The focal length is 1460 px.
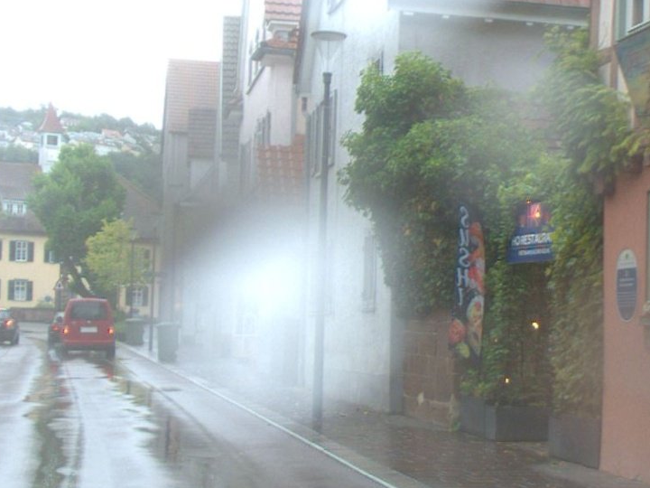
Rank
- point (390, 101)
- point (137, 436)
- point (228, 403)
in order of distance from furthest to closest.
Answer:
point (228, 403) → point (390, 101) → point (137, 436)

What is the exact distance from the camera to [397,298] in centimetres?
2059

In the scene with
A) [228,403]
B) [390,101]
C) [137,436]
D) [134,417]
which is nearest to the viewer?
[137,436]

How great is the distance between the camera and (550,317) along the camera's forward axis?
16.9 metres

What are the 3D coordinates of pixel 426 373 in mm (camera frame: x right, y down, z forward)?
(1365, 1664, 19511)

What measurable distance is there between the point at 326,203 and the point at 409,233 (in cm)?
790

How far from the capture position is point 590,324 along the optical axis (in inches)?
563

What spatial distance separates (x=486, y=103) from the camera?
19331 millimetres

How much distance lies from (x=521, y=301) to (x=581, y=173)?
10.0 ft

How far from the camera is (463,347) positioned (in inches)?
698

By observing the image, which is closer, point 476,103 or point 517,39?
point 476,103

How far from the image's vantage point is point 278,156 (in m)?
35.1

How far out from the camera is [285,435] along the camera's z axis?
17.7 m

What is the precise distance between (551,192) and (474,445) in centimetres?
290

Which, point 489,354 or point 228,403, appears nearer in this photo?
point 489,354

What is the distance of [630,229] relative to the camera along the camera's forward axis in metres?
13.3

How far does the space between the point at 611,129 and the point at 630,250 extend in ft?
3.58

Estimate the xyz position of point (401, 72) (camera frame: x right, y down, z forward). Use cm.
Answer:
(101, -214, 1919)

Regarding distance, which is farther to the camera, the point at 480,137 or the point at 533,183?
the point at 480,137

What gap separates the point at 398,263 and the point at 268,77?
1938 centimetres

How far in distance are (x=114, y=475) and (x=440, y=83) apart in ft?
25.4

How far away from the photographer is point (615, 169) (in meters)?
13.6

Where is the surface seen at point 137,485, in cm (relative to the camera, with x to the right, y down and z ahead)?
(-161, 198, 1256)
